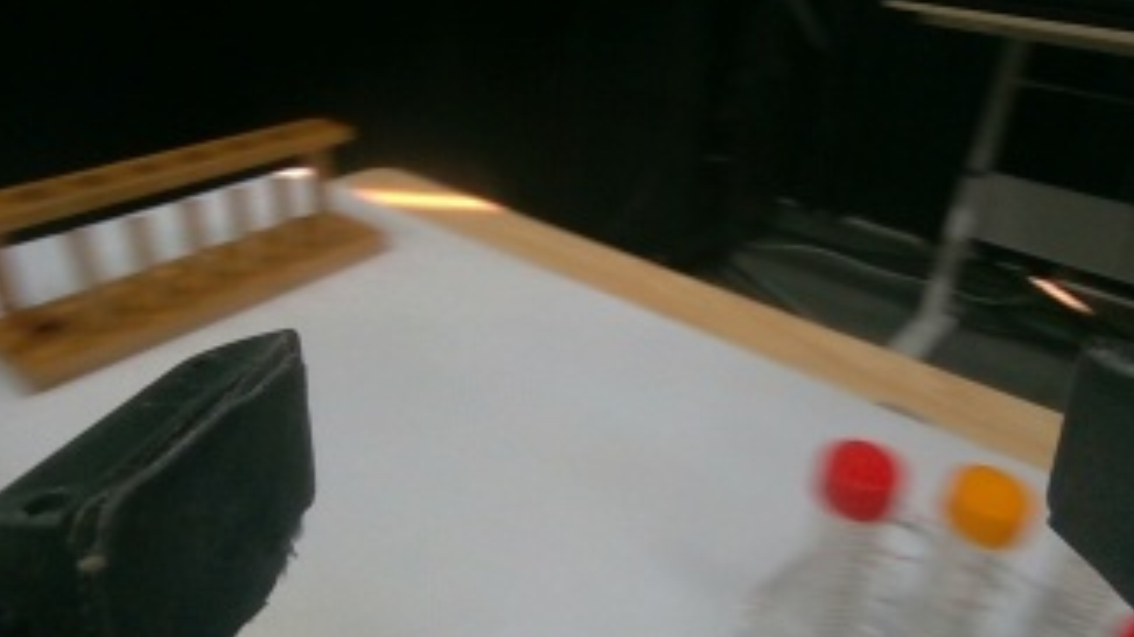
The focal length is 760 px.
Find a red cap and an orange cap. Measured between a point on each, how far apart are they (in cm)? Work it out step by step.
Red cap: pixel (855, 481), depth: about 18.6 cm
Orange cap: pixel (985, 502), depth: about 18.9 cm
Gap across the image: about 3.4 cm
Depth gap = 18.9 - 18.6 = 0.3 cm
Straight-line distance = sqrt(gap across the image^2 + depth gap^2) = sqrt(3.4^2 + 0.3^2) = 3.4 cm
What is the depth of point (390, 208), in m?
0.63
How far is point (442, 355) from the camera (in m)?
0.45
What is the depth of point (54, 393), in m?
0.39
